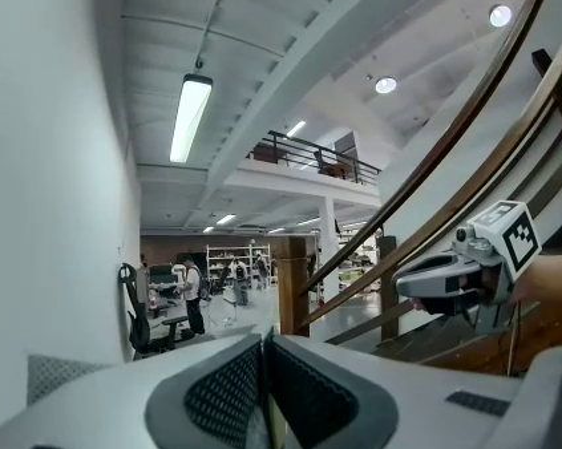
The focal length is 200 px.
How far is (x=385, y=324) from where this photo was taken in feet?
6.499

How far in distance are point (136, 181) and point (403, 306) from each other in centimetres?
330.5

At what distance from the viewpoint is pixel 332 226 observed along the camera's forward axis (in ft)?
13.540

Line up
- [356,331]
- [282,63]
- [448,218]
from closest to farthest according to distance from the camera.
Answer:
1. [448,218]
2. [356,331]
3. [282,63]

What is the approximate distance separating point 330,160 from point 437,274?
5046 millimetres

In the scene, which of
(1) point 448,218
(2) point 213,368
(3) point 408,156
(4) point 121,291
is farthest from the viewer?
(3) point 408,156

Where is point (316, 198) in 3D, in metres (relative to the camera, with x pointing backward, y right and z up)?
(-4.190, 0.752, 0.547)

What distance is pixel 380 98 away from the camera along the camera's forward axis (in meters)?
4.856

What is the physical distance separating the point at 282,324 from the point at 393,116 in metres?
6.841

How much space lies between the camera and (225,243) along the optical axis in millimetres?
6346

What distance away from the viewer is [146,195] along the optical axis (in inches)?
144.37

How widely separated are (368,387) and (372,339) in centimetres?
275.9

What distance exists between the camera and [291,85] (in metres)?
1.313

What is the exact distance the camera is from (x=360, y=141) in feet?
18.585

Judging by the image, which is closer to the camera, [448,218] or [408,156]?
[448,218]

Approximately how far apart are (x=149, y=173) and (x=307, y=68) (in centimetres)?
256.2

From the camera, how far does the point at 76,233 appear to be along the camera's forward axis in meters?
0.660

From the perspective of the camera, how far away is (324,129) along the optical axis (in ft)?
18.930

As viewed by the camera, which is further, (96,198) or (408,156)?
(408,156)

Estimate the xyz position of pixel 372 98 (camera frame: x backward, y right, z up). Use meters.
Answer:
(-4.890, 2.559, 3.466)

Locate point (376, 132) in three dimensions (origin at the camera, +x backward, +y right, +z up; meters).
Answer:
(-5.936, 3.086, 2.972)

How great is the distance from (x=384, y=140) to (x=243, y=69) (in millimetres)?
6180

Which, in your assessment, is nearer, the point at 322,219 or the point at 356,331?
the point at 356,331
